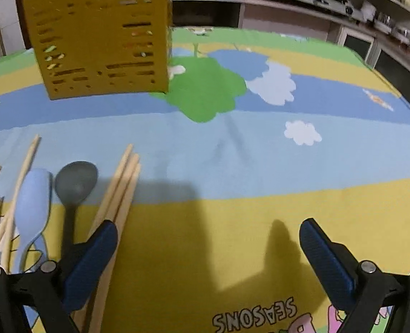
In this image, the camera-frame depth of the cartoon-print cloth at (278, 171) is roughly 16.2 cm.
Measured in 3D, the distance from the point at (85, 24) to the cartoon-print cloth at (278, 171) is 21.6 cm.
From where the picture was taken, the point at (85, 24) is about 15.2 cm away.
